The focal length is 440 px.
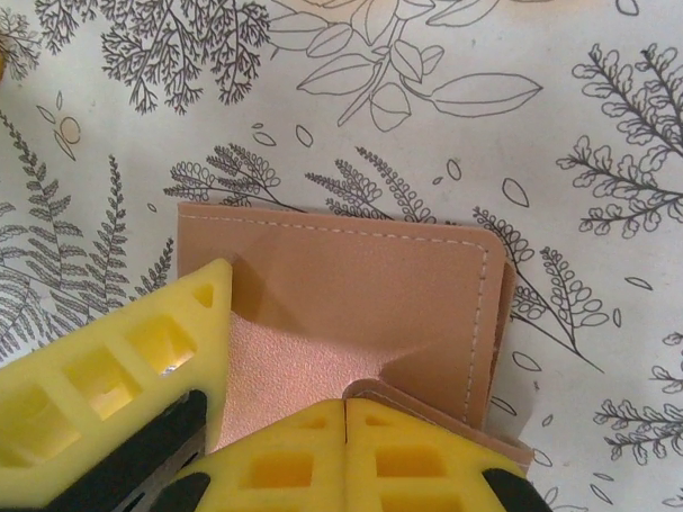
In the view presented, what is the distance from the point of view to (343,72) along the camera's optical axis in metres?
0.10

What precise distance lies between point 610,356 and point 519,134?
49mm

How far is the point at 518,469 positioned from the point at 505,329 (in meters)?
0.04

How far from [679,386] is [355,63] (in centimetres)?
9.4

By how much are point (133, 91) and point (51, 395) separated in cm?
8.2

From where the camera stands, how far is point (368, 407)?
85 millimetres

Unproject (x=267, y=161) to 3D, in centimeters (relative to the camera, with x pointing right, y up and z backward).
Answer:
(-1.8, 2.3, -10.5)

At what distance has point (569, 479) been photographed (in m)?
0.10

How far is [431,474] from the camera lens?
0.07m

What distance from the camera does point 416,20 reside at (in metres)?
0.09

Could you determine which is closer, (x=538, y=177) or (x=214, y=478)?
(x=214, y=478)

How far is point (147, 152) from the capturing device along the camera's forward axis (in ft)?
0.38

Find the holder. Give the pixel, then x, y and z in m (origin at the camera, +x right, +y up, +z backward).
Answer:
(348, 267), at (0.001, -0.002, -0.095)

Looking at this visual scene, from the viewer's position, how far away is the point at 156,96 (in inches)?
4.38

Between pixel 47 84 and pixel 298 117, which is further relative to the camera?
pixel 47 84

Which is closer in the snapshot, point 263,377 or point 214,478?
point 214,478

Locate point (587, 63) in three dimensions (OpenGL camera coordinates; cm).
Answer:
(4.5, 3.5, -8.0)

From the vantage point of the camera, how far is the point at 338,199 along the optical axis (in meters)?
0.10
